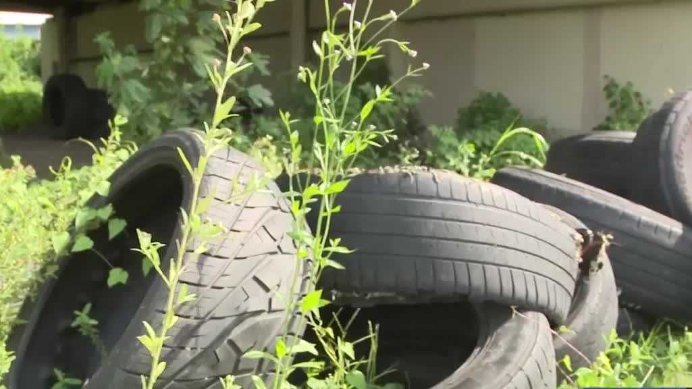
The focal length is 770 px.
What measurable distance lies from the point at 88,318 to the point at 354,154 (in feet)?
3.73

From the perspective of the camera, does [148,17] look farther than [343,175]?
Yes

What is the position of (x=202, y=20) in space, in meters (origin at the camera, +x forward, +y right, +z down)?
(4.30, -0.80, -0.97)

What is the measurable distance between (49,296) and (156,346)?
3.97ft

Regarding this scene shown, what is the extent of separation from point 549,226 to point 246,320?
101 cm

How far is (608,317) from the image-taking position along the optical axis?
2395mm

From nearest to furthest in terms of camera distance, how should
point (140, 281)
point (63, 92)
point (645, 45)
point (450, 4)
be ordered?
point (140, 281)
point (645, 45)
point (450, 4)
point (63, 92)

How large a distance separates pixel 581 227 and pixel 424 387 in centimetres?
74

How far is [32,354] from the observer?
7.07 ft

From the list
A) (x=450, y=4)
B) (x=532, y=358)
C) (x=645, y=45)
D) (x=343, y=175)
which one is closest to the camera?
(x=343, y=175)

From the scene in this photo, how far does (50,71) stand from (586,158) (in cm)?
1169

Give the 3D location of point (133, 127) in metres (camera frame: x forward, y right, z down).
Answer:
(4.34, -1.20, -0.38)

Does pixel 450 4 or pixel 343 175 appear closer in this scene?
pixel 343 175

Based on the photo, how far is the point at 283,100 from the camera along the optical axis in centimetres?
672

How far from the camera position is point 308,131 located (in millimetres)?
5332

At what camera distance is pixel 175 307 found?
1315 millimetres

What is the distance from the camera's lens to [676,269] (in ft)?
9.04

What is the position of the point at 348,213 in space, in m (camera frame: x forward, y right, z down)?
(2.01, 0.01, 0.05)

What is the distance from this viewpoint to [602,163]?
11.9ft

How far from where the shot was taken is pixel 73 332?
2.29 m

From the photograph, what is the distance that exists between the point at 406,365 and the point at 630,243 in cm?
101

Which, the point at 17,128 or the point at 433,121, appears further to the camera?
the point at 17,128

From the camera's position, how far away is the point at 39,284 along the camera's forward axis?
2336mm
